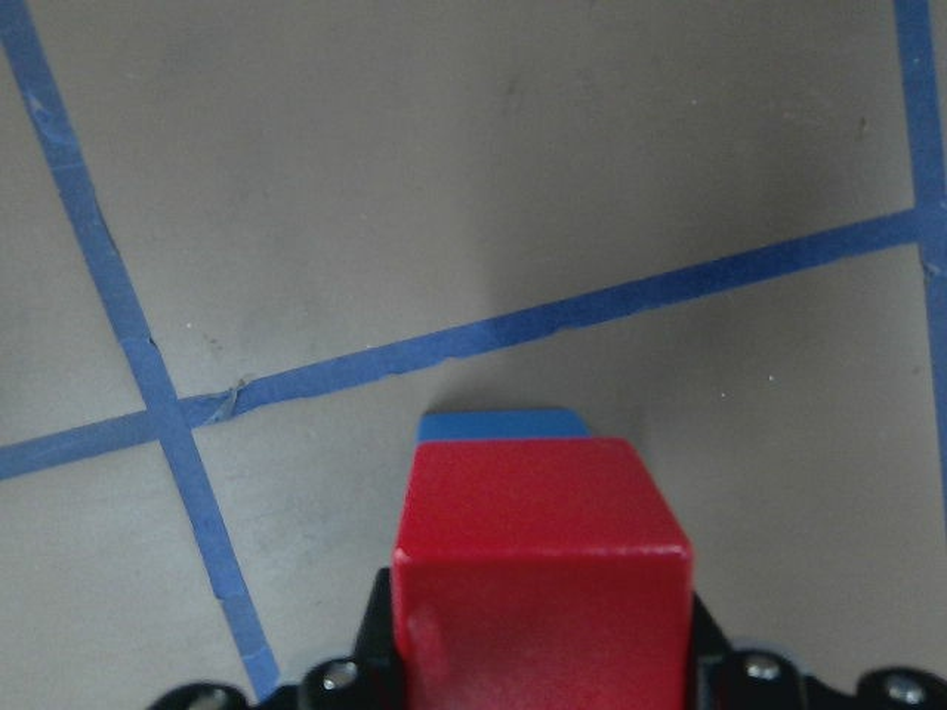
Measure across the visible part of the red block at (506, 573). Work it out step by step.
True size ≈ 5.0 cm
Endpoints: (394, 573), (690, 573)
Size in the image = 690 − 394 = 296 px
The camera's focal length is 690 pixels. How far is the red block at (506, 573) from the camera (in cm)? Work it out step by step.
Distance from the camera = focal length × true size ÷ size in the image = 690 × 5.0 ÷ 296 = 11.7 cm
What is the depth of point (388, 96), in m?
0.19
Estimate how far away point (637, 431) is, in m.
0.22
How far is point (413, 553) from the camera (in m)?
0.11
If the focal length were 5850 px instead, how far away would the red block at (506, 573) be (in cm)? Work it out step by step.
Distance from the camera = focal length × true size ÷ size in the image = 5850 × 5.0 ÷ 296 = 98.8 cm
